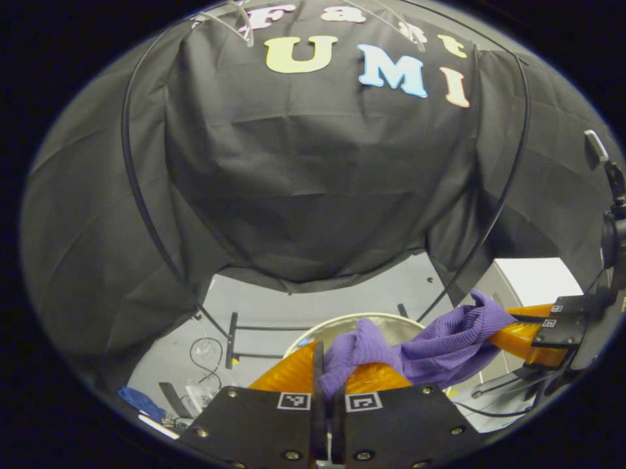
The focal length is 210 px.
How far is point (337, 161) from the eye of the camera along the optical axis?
79.7 centimetres

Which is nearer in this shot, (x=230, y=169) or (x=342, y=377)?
(x=342, y=377)

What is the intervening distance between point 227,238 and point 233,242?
0.047 meters

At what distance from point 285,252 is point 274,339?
561 millimetres

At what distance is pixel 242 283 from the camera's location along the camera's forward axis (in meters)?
1.255

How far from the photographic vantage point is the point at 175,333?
988 mm

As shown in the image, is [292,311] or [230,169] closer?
[230,169]

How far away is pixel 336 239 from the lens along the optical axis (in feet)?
3.510

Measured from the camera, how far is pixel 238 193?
89.2cm

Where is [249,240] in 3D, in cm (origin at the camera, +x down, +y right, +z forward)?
(3.3, -33.6, 106.7)

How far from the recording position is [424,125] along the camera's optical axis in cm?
70.7

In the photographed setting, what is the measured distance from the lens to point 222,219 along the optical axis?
986 mm

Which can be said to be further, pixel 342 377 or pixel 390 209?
pixel 390 209

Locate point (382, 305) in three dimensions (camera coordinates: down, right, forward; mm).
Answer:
(476, 406, 1119)

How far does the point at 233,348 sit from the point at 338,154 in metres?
1.236

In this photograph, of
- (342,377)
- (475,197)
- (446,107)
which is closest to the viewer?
(342,377)

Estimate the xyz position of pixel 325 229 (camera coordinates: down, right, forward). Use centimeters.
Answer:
(-2.7, 6.3, 102.6)

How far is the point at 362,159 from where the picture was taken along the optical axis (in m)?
0.792

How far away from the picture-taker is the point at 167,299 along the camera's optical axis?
92.8cm

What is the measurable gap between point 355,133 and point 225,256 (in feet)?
3.654

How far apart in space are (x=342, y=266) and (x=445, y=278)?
69.3 cm

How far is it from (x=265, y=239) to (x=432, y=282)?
3.608 feet

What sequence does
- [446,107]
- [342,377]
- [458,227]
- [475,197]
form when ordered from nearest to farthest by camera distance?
[342,377], [446,107], [475,197], [458,227]
